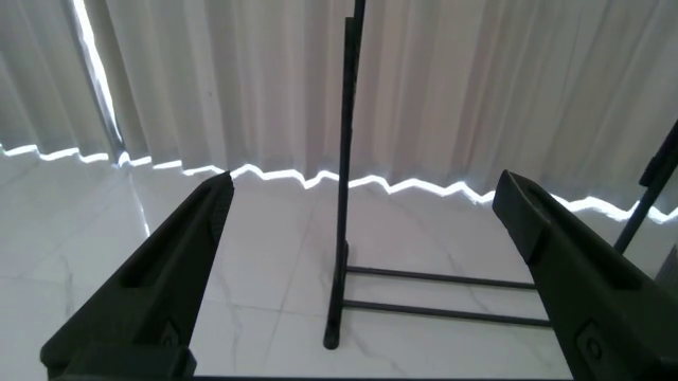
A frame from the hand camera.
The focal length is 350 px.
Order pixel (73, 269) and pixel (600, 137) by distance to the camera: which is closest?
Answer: pixel (73, 269)
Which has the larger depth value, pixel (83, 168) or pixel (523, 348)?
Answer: pixel (83, 168)
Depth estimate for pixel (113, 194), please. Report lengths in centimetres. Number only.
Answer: 134
